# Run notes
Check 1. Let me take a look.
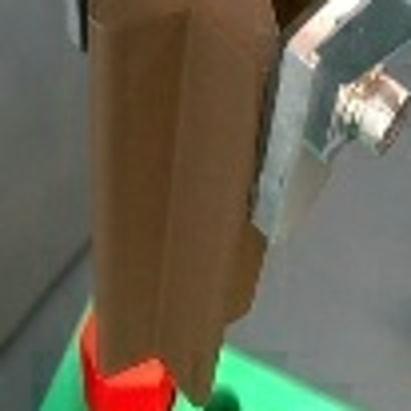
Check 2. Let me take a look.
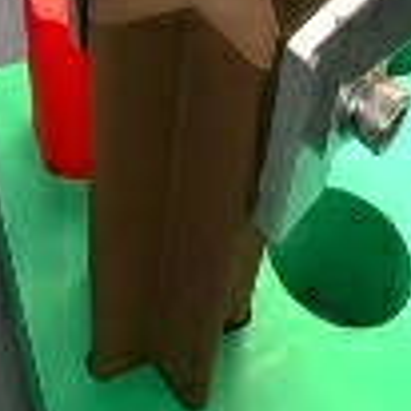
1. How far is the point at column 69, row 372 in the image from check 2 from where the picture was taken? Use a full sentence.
From the lens, the point at column 69, row 372 in the image from check 2 is about 0.19 m away.
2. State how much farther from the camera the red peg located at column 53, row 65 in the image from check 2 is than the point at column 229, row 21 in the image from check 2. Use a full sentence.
The depth offset of the red peg located at column 53, row 65 in the image from check 2 relative to the point at column 229, row 21 in the image from check 2 is 0.09 m.
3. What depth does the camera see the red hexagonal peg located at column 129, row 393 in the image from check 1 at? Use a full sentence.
The estimated depth of the red hexagonal peg located at column 129, row 393 in the image from check 1 from the camera is 0.30 m.
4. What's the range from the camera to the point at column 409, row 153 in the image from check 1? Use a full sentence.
Measured from the camera, the point at column 409, row 153 in the image from check 1 is 0.54 m away.
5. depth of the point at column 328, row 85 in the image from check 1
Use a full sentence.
From the lens, the point at column 328, row 85 in the image from check 1 is about 0.11 m away.
